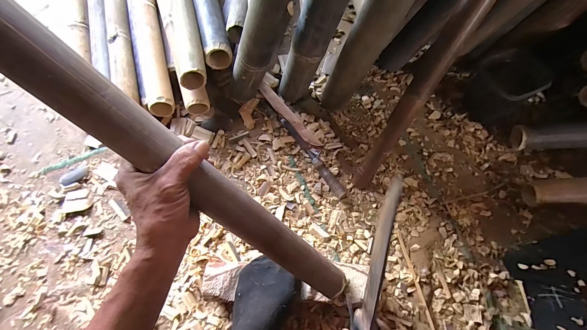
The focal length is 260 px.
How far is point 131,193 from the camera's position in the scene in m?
0.28

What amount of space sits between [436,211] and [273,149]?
39.5 cm

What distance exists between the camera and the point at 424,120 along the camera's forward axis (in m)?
0.66

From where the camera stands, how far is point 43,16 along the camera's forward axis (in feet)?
2.52

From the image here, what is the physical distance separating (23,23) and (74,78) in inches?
2.11

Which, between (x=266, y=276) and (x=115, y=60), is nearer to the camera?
(x=266, y=276)

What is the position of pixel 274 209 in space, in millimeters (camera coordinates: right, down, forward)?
(-43, 100, 581)

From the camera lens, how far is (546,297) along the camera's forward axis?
1.484ft

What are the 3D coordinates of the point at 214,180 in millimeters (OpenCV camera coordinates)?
(-96, 19, 313)

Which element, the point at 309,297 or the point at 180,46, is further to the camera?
the point at 180,46

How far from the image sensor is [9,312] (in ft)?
1.73

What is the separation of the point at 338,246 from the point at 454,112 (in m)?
0.45

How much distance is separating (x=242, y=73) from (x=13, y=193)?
617 millimetres

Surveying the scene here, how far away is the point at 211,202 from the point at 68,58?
0.646 feet

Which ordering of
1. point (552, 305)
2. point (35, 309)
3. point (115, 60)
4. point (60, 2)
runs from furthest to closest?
point (60, 2) → point (115, 60) → point (35, 309) → point (552, 305)

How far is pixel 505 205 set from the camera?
568 millimetres

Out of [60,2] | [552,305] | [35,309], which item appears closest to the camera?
[552,305]

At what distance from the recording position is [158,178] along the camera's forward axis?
27.3cm

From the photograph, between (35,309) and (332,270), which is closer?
(332,270)

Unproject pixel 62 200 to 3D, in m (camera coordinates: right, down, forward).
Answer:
(-0.536, 0.082, 0.599)

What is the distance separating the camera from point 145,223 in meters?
0.27

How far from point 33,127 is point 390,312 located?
972mm

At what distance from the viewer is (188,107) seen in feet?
1.90
